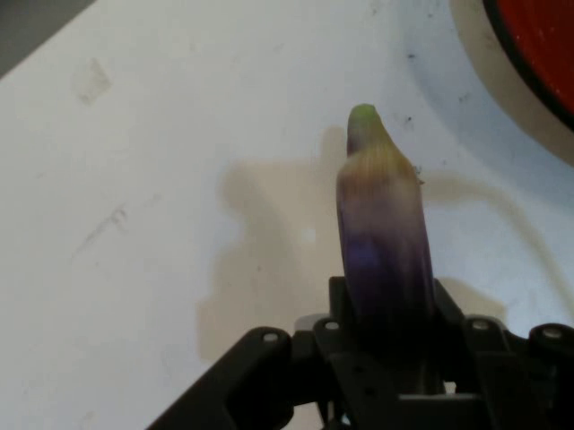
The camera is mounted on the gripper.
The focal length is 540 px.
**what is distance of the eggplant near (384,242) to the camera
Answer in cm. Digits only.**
14.9

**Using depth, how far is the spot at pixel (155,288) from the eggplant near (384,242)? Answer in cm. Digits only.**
15.8

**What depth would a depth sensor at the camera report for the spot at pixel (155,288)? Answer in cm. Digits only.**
27.4

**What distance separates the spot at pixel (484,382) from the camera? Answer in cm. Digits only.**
10.2

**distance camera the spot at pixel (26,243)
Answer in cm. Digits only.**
28.9

